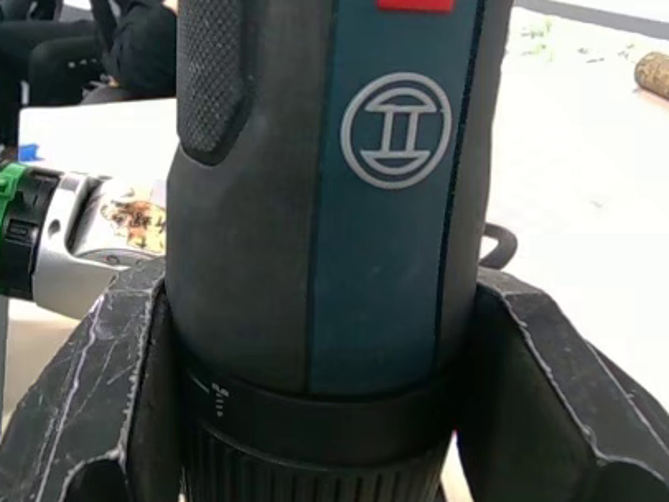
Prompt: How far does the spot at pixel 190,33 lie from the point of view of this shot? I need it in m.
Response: Roughly 0.062 metres from the viewpoint.

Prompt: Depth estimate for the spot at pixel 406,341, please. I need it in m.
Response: 0.072 metres.

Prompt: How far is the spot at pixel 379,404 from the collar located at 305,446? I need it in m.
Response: approx 0.010 metres

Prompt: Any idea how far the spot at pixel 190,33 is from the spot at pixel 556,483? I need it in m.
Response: 0.057 metres

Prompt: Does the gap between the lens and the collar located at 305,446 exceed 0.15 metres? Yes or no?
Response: No

